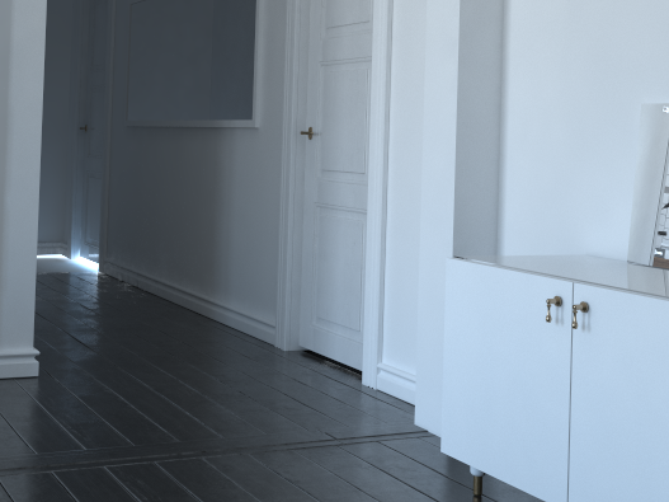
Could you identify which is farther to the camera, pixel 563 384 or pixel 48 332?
pixel 48 332

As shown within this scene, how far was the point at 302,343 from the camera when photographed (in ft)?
19.3

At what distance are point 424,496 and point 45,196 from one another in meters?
6.85

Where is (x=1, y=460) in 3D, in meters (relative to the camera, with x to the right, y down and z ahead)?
(-1.10, 0.69, 3.73)

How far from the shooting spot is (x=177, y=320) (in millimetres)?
6650

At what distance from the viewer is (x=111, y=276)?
337 inches

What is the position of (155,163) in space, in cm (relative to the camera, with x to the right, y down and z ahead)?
(-125, -61, 771)

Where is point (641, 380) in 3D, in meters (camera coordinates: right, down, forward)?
(0.75, 0.31, 2.88)

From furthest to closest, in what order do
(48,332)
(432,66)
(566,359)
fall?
(48,332), (432,66), (566,359)

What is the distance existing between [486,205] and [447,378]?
885mm

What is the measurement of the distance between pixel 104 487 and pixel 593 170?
189 cm

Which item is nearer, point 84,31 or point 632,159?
point 632,159

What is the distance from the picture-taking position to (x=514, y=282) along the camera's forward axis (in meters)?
3.31

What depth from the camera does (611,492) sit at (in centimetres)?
300

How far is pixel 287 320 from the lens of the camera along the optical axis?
19.2 feet

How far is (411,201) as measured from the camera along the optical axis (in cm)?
482

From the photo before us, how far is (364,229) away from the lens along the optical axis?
5.30m

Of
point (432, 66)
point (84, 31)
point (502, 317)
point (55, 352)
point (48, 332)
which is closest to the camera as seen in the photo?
point (502, 317)

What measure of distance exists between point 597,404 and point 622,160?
998mm

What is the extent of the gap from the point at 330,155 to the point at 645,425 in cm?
294

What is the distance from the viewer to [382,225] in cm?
501

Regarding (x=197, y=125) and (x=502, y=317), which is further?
(x=197, y=125)

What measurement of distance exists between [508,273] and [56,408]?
203 centimetres
